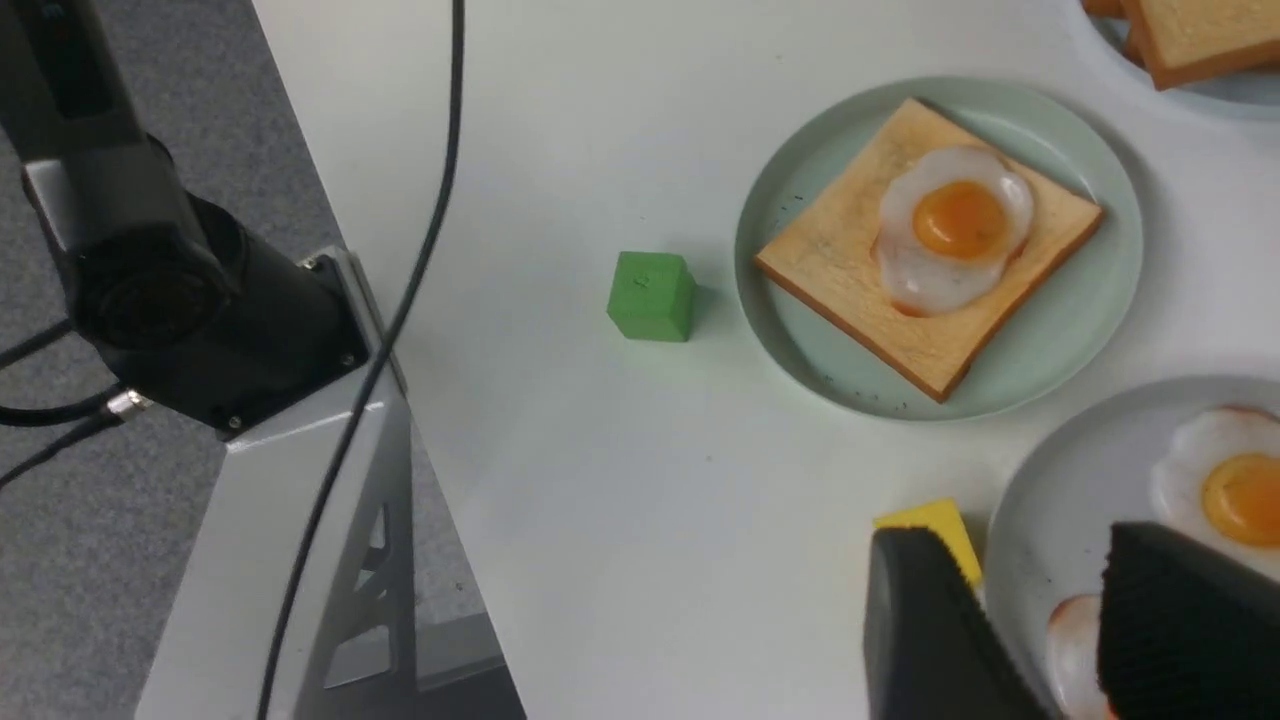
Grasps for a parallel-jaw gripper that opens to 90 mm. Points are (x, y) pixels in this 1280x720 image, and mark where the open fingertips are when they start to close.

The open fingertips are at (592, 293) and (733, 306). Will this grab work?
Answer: Yes

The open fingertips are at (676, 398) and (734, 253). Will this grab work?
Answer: No

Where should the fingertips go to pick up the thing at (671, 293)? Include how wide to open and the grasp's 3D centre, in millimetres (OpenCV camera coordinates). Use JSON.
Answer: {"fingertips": [[592, 360], [726, 254]], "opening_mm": 90, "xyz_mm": [0, -36, 475]}

